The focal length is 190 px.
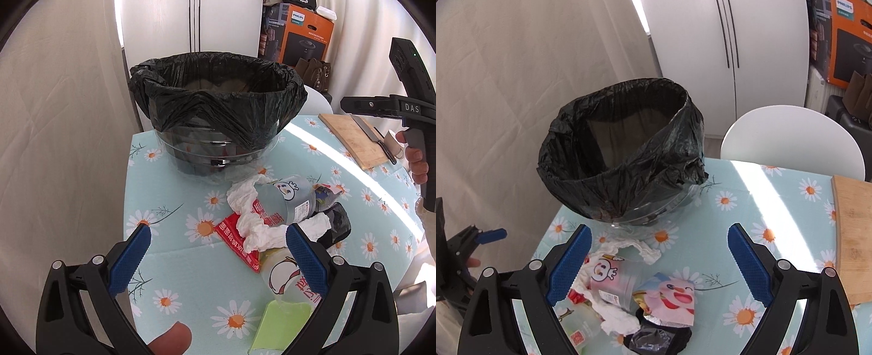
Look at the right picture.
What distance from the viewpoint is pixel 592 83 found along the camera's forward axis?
0.693 m

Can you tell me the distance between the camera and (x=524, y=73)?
426 mm

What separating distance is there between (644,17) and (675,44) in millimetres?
281

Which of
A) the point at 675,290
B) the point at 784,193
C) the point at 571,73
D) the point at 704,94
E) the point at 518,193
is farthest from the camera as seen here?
the point at 704,94

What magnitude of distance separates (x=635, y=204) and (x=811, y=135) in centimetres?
41.4

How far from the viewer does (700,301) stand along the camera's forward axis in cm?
22.5

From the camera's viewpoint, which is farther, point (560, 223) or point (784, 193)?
point (560, 223)

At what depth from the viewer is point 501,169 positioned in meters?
0.428

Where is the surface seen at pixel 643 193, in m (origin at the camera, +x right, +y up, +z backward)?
(-0.010, -0.015, -0.178)

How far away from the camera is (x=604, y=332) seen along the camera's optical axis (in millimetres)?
219

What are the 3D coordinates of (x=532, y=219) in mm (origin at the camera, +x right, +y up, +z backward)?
(-427, -147, -547)

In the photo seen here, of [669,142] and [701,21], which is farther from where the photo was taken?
[701,21]

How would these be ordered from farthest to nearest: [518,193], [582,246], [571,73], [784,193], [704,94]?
[704,94]
[571,73]
[518,193]
[784,193]
[582,246]

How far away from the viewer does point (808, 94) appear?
0.798 metres

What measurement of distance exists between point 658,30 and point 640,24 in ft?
0.416

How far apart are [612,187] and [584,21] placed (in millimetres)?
801

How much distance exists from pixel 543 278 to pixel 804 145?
486mm

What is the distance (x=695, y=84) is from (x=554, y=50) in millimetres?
946

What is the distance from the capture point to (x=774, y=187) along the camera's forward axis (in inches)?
11.86

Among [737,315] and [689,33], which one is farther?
[689,33]

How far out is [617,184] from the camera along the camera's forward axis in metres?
0.180

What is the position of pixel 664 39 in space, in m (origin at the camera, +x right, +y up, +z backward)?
(0.066, 0.886, -0.963)

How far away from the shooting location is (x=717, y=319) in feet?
0.652
